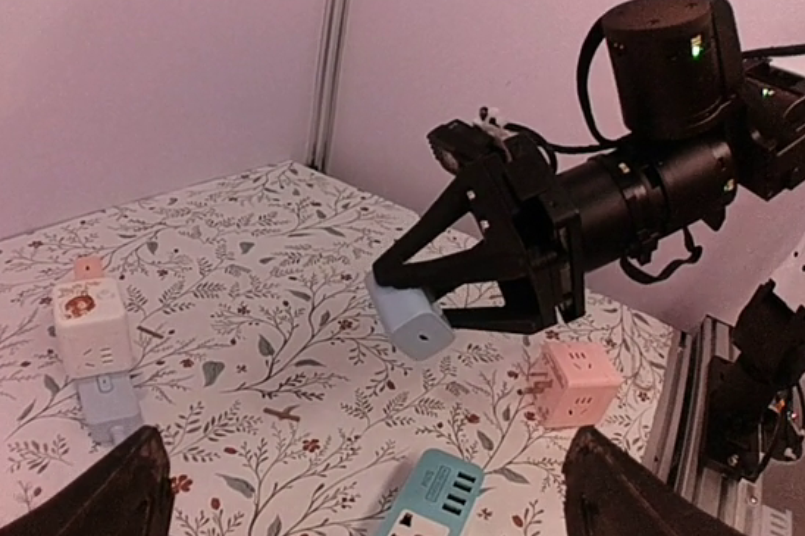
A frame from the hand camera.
(1) How far left or right should I steer the arm to line up with the teal power strip (centimetres)? Digits only. Positive means right.
Solution: 3.3
(2) Quick one: is the pink cube socket leftward of the tool tip? Yes or no?
Solution: no
(3) Estimate how far from the lens the teal power strip is. In centimetres, please. Digits only.
Solution: 26.7
(4) What's the along-axis gap between the gripper tips and the pink cube socket (centimetres)? Digits only.
Solution: 21.9
